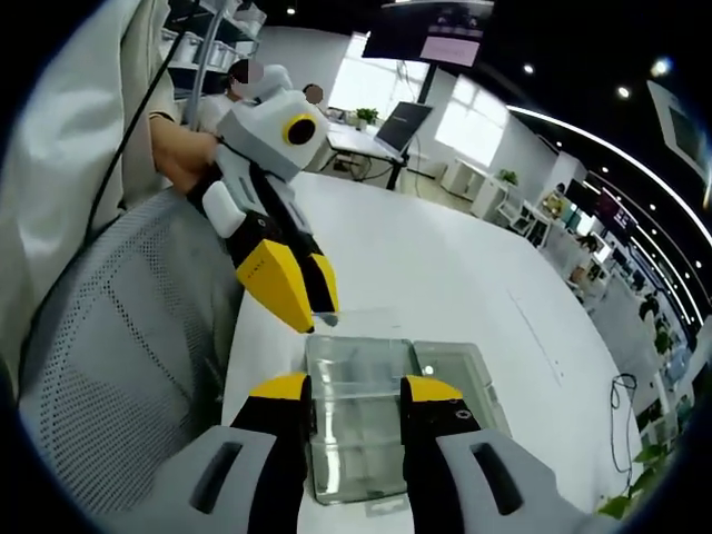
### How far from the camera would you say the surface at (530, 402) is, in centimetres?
The depth is 26.5cm.

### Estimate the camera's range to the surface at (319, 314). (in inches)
Somewhere near 5.0in.

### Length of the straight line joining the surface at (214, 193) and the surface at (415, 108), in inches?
I'd say 36.8in.

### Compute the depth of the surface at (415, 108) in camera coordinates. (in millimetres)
It's 747mm away.

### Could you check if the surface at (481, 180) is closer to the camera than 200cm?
no

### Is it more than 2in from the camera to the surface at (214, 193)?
yes

